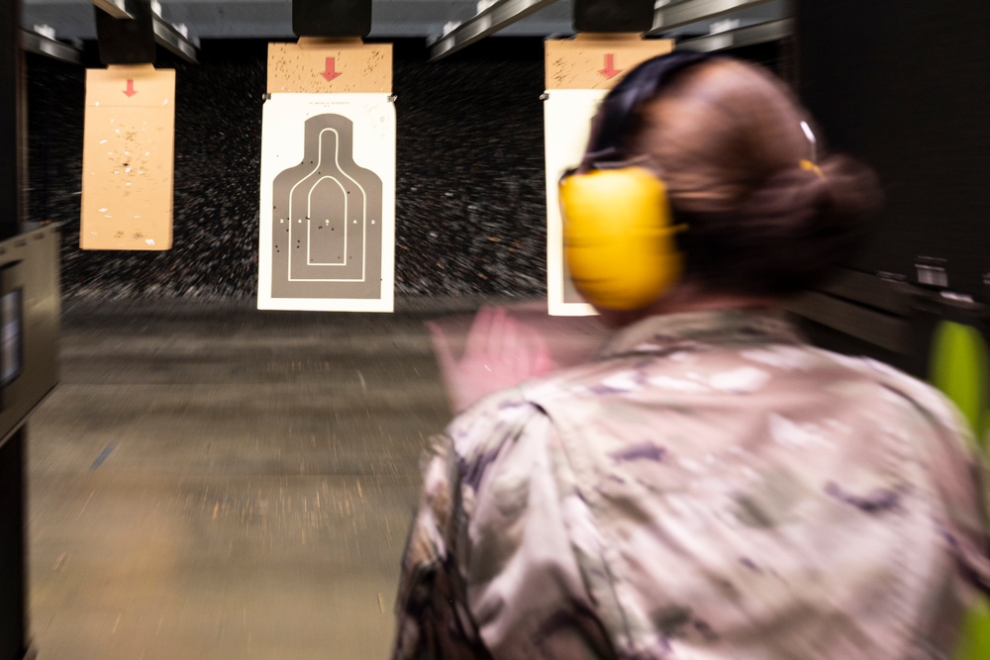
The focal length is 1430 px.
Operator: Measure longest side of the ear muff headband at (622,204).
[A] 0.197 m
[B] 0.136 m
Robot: [A]
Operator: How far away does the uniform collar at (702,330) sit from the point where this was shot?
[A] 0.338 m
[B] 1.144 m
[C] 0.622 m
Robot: [B]
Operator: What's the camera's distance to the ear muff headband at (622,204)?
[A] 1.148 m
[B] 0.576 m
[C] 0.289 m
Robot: [A]
